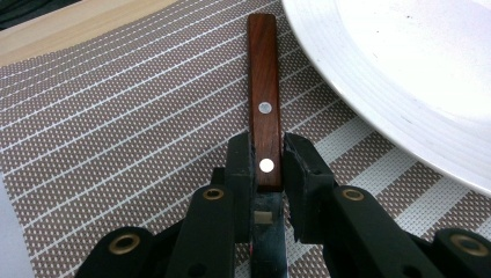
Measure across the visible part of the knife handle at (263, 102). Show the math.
Actual size ≈ 1.1 cm
Endpoints: (250, 103), (278, 102)
Size in pixels = sqrt((278 - 250)^2 + (103 - 102)^2) = 28 px
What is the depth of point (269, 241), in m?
0.084
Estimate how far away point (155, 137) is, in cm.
11.8
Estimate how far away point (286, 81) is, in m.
0.132
